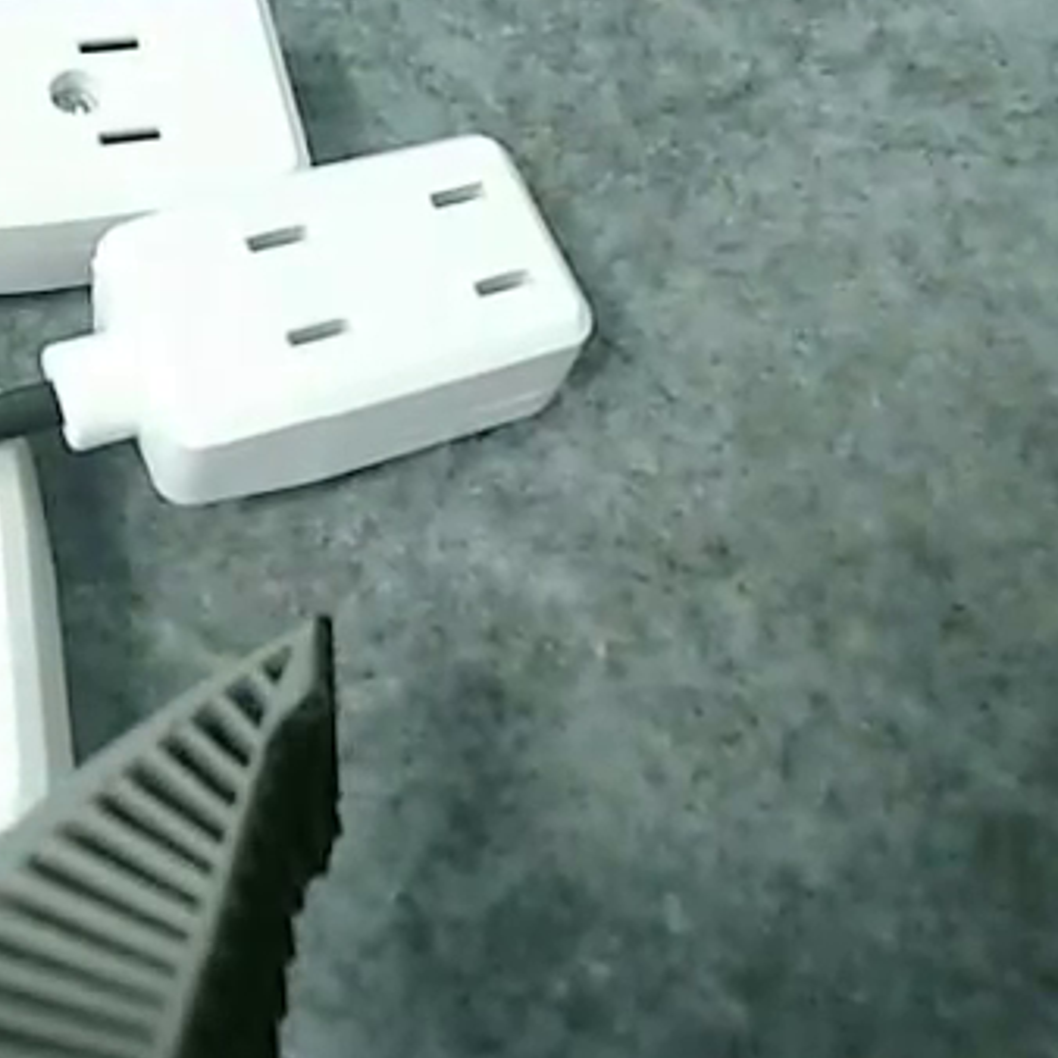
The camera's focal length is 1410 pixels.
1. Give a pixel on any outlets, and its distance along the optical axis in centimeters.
[327, 308], 15.2 centimeters
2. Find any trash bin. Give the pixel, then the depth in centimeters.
No trash bin in view, so I can't say.
